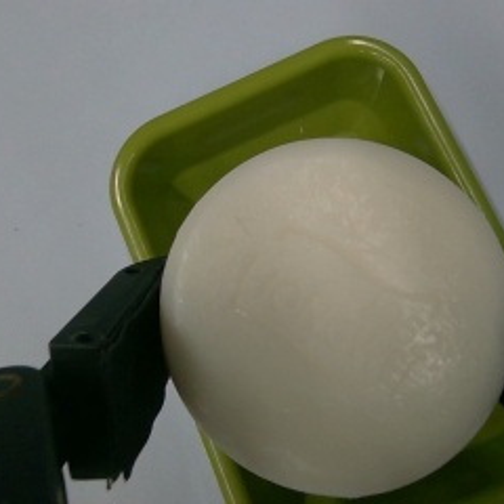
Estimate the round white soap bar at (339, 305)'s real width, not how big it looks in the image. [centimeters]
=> around 6.0 cm
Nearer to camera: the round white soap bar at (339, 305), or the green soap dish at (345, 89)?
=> the round white soap bar
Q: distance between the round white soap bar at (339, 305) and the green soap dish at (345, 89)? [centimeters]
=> around 8.7 cm
